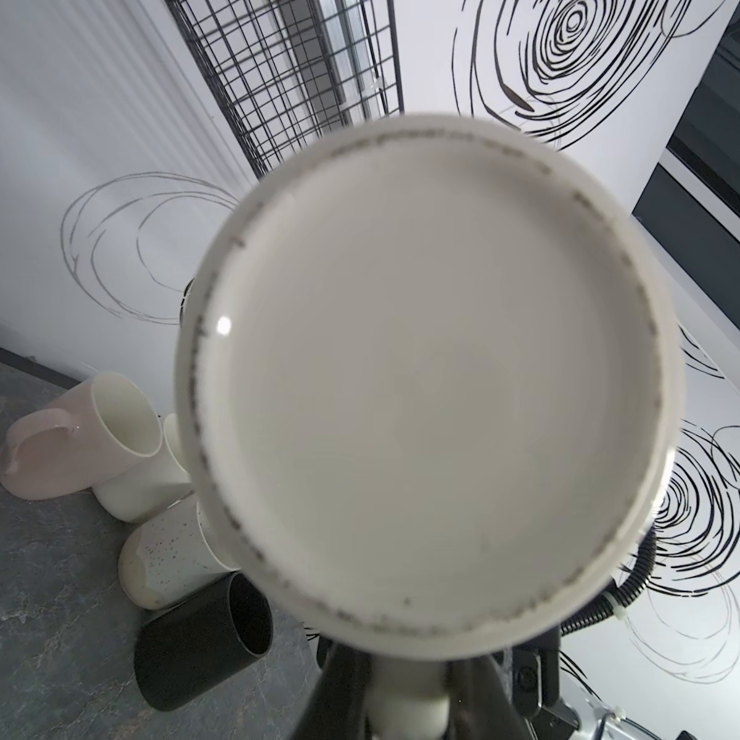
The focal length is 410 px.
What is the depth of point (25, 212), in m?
0.36
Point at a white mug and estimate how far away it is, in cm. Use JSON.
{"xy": [169, 561], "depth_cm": 39.9}
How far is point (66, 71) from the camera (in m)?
0.30
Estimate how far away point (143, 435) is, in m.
0.40
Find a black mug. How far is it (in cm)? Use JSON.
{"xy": [206, 641], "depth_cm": 37.7}
